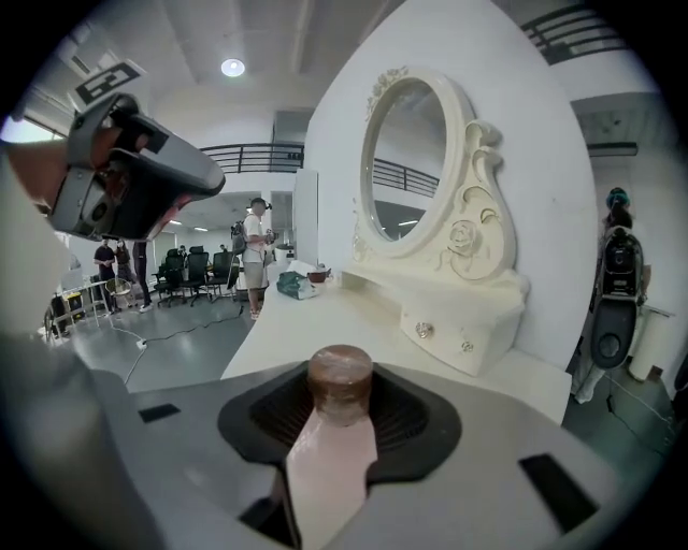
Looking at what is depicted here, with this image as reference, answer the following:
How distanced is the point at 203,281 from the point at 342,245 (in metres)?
3.08

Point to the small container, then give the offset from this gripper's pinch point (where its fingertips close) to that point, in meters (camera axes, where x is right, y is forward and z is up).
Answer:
[340,389], offset (0.004, -0.033, -0.003)

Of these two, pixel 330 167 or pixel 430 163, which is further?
pixel 330 167

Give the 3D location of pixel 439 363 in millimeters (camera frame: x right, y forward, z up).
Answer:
(136, 200, -122)

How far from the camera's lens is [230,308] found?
228.3 centimetres

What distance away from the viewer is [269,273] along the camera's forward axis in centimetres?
174.6

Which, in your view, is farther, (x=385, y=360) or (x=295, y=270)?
(x=295, y=270)

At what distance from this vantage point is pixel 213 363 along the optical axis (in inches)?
40.56

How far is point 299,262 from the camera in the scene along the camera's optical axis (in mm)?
564

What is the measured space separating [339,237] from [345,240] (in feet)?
0.43

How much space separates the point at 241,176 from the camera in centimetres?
286.4

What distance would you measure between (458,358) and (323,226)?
1584 millimetres

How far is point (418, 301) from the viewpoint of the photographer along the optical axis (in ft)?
0.80

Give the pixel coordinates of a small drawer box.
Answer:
[461, 317]

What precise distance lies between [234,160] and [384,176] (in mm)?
4148

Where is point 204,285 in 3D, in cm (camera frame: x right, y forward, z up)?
(-266.8, 251.9, -11.8)

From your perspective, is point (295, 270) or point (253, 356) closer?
point (253, 356)

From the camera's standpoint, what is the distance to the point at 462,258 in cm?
26.4

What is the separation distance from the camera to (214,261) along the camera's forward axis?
8.865ft
